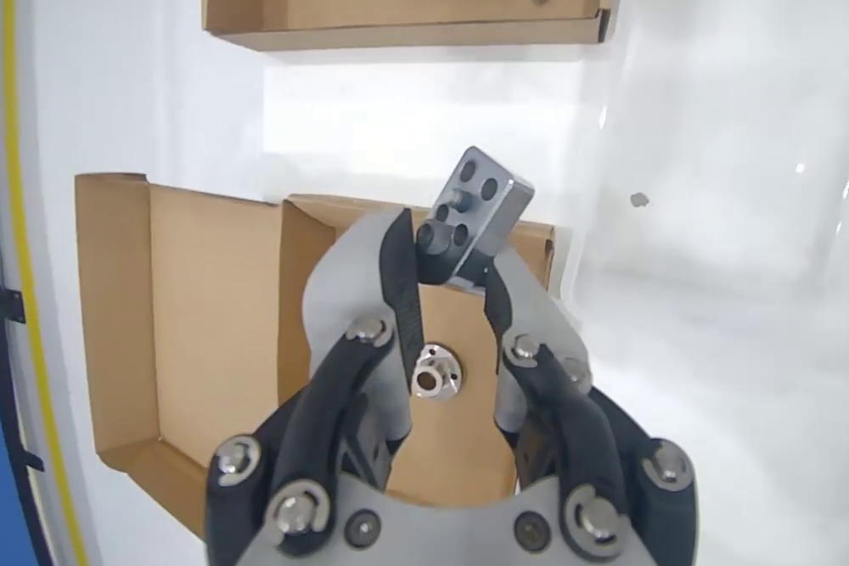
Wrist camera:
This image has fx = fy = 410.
Work out how long the drilled metal block is. In millimetres, please.

Around 42 millimetres

please estimate depth for the flange
In millimetres, please.

Around 376 millimetres

Along the viewing direction, how far away is the drilled metal block, in millimetres?

Around 126 millimetres

